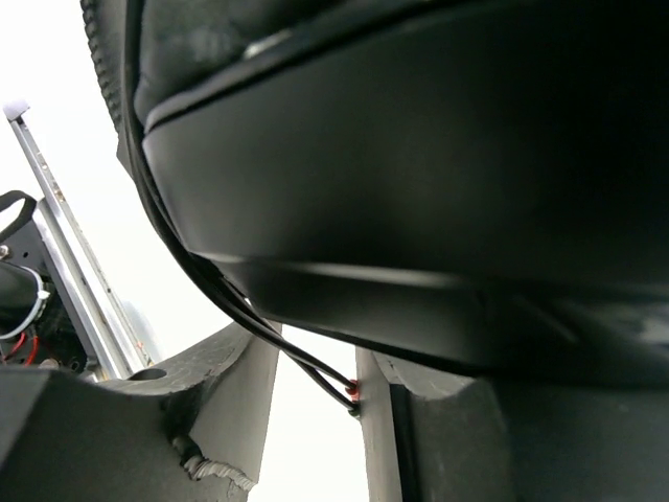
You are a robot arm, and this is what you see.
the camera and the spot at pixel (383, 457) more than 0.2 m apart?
No
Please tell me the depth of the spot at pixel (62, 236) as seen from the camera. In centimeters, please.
About 41.3 cm.
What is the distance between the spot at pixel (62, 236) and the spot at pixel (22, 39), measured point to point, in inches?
It comes to 10.7 in.
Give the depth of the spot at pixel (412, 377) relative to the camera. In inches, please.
Somewhere near 3.0 in.
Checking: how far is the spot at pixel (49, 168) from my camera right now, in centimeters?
Its depth is about 44.7 cm.
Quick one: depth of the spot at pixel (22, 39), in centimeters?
About 48.8 cm from the camera.
